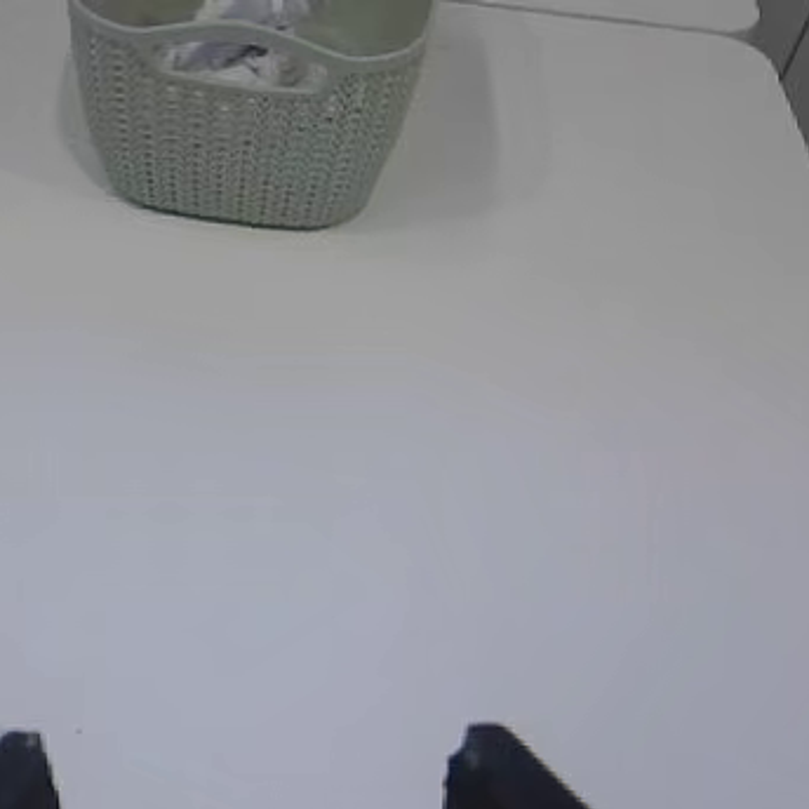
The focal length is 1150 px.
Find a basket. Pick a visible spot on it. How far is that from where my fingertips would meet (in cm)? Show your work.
Where the fingertips would meet: at (245, 763), depth ≈ 12.1 cm
Basket: at (201, 146), depth ≈ 48.6 cm
Ahead = object depth − fingertip depth = 48.6 − 12.1 = 36.5 cm
Right of the fingertips ≈ -2.2 cm
Down from the fingertips ≈ -18.3 cm
Total distance = √(ahead² + right² + down²) = √(36.5² + (-2.2)² + (-18.3)²) = 40.9 cm
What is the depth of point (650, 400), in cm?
47.7
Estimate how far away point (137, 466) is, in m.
0.432
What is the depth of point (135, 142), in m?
0.492
